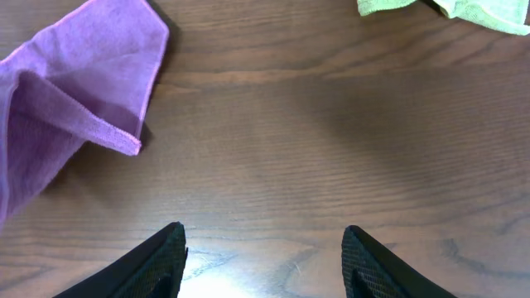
How far forward along the gripper's axis does the purple cloth seen at column 78, row 74 sit relative to the gripper's fingertips?
24.8 centimeters
Along the tool's pointing axis, how far past the tip is the green cloth seen at column 499, row 15?
25.7 centimeters
Across and up/down, how far is the purple cloth seen at column 78, row 74 from where the TCP is pointing?
21.9 centimeters to the left, 2.0 centimeters up
